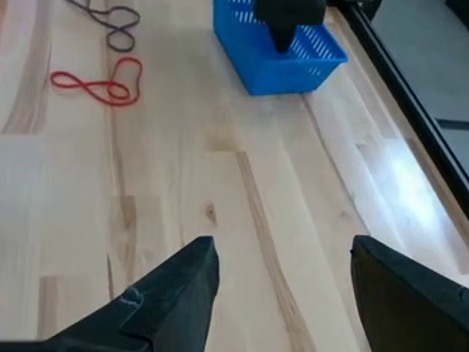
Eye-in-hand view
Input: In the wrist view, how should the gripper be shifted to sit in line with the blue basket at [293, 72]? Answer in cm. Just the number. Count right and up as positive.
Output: (3.0, 1.8)
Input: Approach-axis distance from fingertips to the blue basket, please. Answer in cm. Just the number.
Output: 34.5
